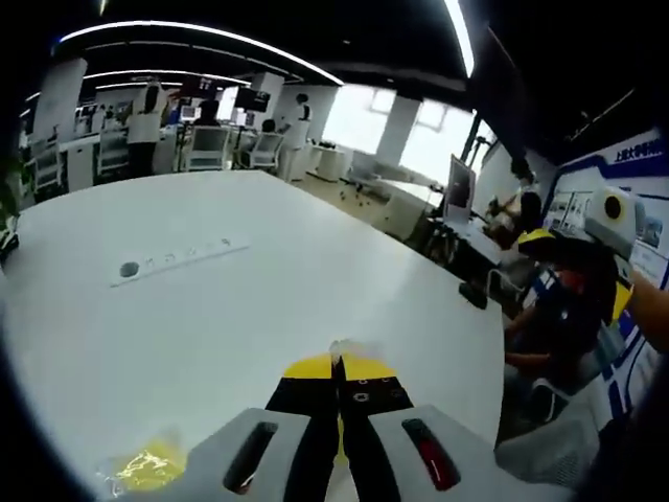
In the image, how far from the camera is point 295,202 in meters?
0.742

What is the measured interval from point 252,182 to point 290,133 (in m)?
2.754

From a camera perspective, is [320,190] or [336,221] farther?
[320,190]

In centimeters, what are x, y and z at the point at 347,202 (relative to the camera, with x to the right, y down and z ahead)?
(16.3, -87.1, 393.2)

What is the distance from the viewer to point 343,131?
198.56 inches

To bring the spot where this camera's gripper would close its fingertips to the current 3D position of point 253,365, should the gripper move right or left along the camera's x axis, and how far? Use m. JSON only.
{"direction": "left", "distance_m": 0.097}

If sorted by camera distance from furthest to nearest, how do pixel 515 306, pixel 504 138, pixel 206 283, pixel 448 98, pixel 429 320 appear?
pixel 448 98 > pixel 515 306 > pixel 504 138 > pixel 429 320 > pixel 206 283

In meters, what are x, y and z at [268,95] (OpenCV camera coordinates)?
(-1.148, -2.528, 2.837)

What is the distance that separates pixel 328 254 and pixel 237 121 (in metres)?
3.524

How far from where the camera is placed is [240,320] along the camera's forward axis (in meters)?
0.272

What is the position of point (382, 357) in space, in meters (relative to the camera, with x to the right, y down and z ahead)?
(0.063, 0.153, 0.290)

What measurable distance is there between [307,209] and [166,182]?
0.539 meters

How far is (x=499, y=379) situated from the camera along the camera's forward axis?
11.14 inches

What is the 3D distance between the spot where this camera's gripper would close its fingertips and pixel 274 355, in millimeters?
163

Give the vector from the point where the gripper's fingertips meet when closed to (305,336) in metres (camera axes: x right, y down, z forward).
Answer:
(-0.043, 0.067, 0.163)

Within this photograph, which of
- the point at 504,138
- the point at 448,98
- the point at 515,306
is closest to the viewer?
the point at 504,138

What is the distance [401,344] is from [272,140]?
314.6cm

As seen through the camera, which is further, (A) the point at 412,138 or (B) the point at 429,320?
(A) the point at 412,138

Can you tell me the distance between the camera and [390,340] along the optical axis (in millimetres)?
325

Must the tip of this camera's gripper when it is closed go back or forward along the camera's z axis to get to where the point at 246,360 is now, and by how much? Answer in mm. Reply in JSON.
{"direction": "forward", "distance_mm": 99}

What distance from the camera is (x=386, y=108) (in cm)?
438.9

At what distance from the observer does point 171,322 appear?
219 mm

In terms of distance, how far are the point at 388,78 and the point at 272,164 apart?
3167mm

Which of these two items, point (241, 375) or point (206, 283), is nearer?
point (241, 375)

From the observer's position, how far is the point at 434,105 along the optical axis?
151.18 inches

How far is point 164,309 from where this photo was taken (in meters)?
0.230

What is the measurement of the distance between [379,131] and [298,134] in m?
2.434
